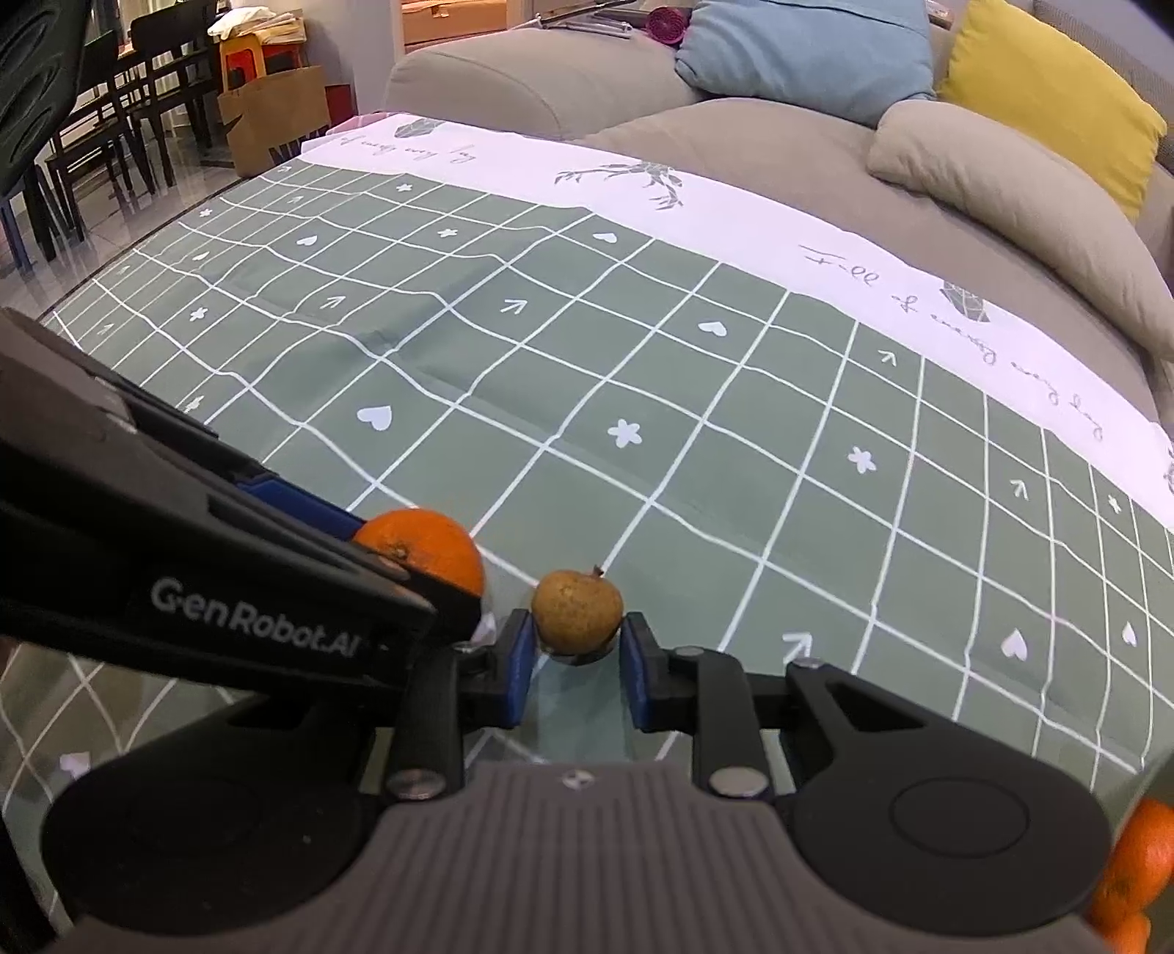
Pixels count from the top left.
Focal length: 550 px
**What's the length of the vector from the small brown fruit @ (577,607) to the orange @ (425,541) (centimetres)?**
4.8

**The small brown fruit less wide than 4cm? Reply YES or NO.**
YES

